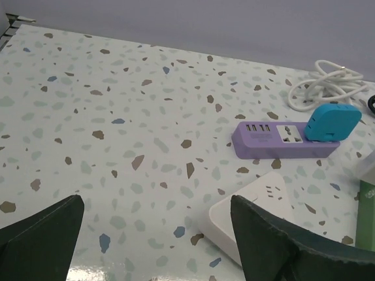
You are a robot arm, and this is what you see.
- axial distance tip to the blue adapter near x=330, y=121: 18.9 cm
- the blue adapter near x=330, y=121 left-right offset: right by 23.2 cm
- TCP to the purple strip near x=280, y=138 along tool axis: 18.9 cm
